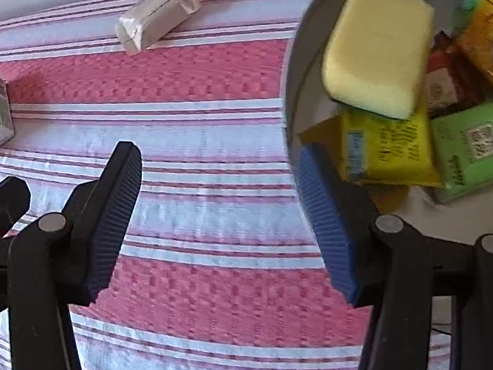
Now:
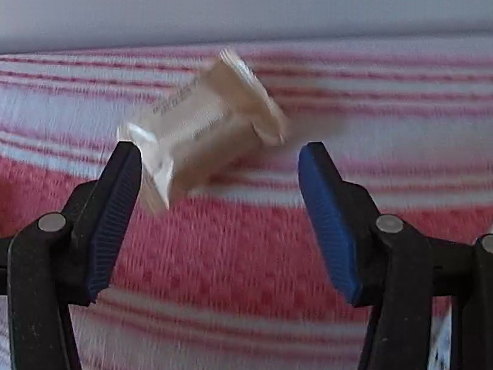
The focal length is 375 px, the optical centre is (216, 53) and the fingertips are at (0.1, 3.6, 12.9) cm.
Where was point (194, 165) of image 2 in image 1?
[153, 25]
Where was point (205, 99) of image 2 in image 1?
out of view
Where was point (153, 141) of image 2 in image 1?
[133, 21]
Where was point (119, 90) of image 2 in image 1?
[116, 10]
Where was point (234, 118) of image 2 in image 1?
[171, 1]
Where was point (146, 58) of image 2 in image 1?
out of view
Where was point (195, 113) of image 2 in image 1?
[153, 3]
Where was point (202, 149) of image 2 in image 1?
[156, 16]
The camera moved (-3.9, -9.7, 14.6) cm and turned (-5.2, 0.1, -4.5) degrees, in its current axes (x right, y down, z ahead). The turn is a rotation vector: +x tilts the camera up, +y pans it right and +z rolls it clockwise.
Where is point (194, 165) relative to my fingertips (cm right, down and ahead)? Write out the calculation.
Match in image 1: (153, 25)
Lens distortion: small
Corrected for the turn = (153, 25) rotated by (5.2, -0.1, 4.5) degrees = (155, -15)
Shift in y = -15 − 165 = -180 px
Pixels from centre = -15 − 53 = -68 px
Depth = (focal length × move down − pixels from centre × move ahead) ÷ shift = (375 × (-9.7) − (-68) × 14.6) ÷ (-180) = (-3637.5 − (-992.8)) ÷ (-180) = -2644.7 ÷ (-180) = 14.7 cm
Right of the camera = (x − centre x) × depth ÷ focal length = (194 − 216) × 14.7 ÷ 375 = -0.9 cm
Down from the camera = (y − centre y) × depth ÷ focal length = (165 − 53) × 14.7 ÷ 375 = 4.4 cm
Offset = (right, down, depth) − fingertips = (-0.9, 4.4, 14.7) − (0.1, 3.6, 12.9) = (-1.0, 0.8, 1.8) cm
Would closing now pinch that exact spot? maybe
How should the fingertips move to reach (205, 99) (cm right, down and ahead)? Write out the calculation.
Match in image 1: out of view, so can't triangulate
Depth by eye ≈ 15.6 cm
Right of the camera = (x − centre x) × depth ÷ focal length = (205 − 216) × 15.6 ÷ 375 = -0.5 cm
Down from the camera = (y − centre y) × depth ÷ focal length = (99 − 53) × 15.6 ÷ 375 = 1.9 cm
Offset = (right, down, depth) − fingertips = (-0.5, 1.9, 15.6) − (0.1, 3.6, 12.9) = (-0.6, -1.7, 2.7) cm
Would closing now pinch that exact spot? no
